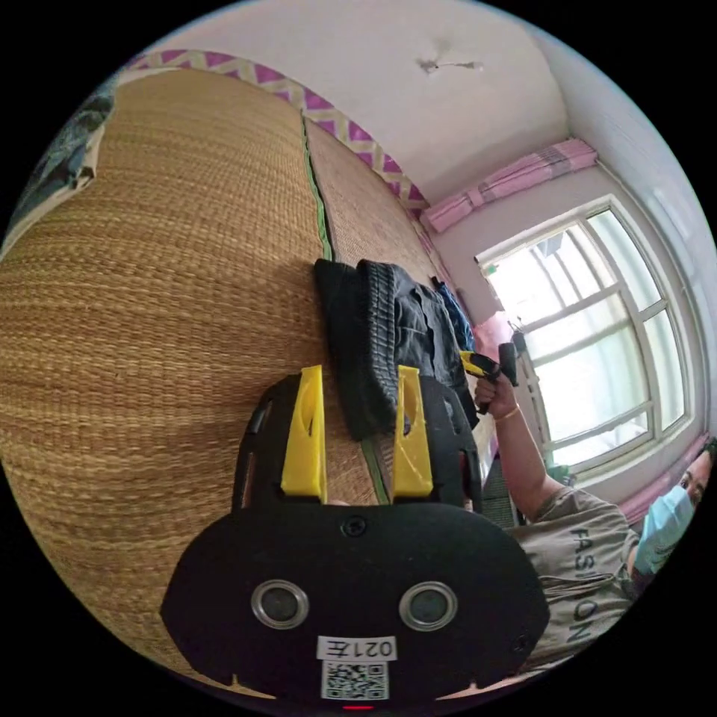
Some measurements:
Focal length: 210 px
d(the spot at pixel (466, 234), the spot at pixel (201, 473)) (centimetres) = 326
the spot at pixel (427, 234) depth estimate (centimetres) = 261
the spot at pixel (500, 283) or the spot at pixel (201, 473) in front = spot at pixel (201, 473)
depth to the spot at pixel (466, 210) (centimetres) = 220
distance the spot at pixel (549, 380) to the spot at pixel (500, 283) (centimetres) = 138
